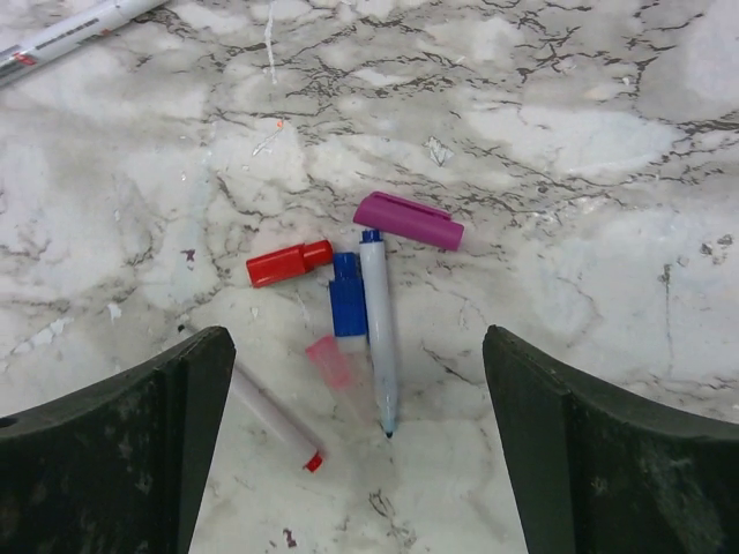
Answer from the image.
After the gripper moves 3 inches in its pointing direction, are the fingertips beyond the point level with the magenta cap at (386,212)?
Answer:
Yes.
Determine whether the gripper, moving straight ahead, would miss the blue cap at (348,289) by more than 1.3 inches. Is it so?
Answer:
No.
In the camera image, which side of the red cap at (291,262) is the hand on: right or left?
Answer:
Right.
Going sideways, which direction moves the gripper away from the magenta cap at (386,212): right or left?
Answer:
Left.
